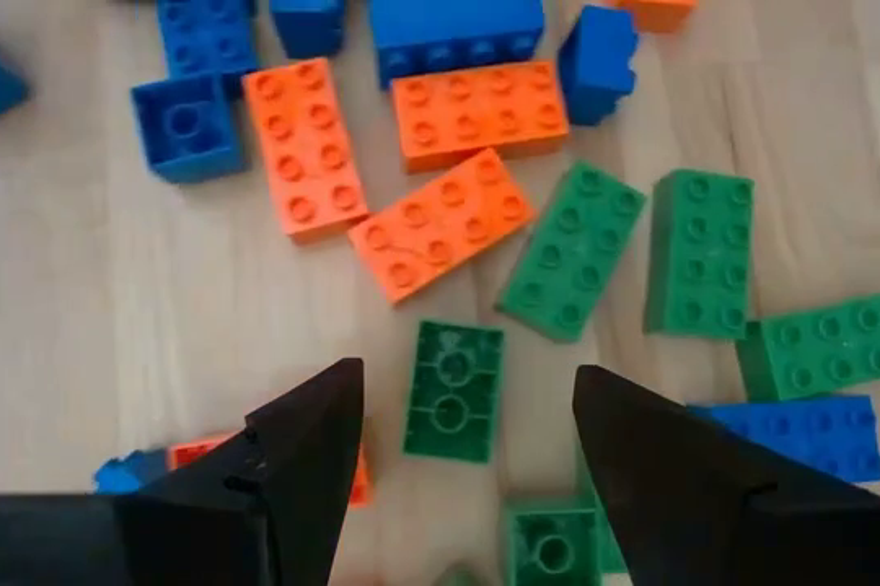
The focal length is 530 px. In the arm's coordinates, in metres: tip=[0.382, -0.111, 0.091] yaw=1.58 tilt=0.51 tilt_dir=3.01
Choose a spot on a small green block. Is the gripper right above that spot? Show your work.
Small green block: at (455, 384)
Where the gripper would land: (443, 386)
Gap right in the image ≈ 0.005 m
Gap up in the image ≈ 0.000 m
Image right, in the arm's axes = (cos(yaw), sin(yaw)) = (cos(1.58), sin(1.58)) = (-0.009, 1.000)
Image up, in the arm's axes = (-sin(yaw), cos(yaw)) = (-1.000, -0.009)
Move = gap right × image right + gap up × image up = 0.005 × (-0.009, 1.000) + 0.000 × (-1.000, -0.009) = (0.000, 0.005) m
Goal = tip + move = (0.382, -0.111) + (0.000, 0.005) = (0.382, -0.106) m
Distance to move = √(0.000² + 0.005²) = 0.005 m
Lined up (within 0.02 m)? 0.005 < 0.02, so yes
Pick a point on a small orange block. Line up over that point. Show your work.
Small orange block: at (478, 108)
Where the gripper would land: (443, 386)
Gap right in the image ≈ 0.014 m
Gap up in the image ≈ 0.102 m
Image right, in the arm's axes = (cos(yaw), sin(yaw)) = (cos(1.58), sin(1.58)) = (-0.009, 1.000)
Image up, in the arm's axes = (-sin(yaw), cos(yaw)) = (-1.000, -0.009)
Move = gap right × image right + gap up × image up = 0.014 × (-0.009, 1.000) + 0.102 × (-1.000, -0.009) = (-0.102, 0.013) m
Goal = tip + move = (0.382, -0.111) + (-0.102, 0.013) = (0.280, -0.098) m
Distance to move = √((-0.102)² + 0.013²) = 0.103 m
Lined up already (within 0.02 m)? 0.103 ≥ 0.02, so no
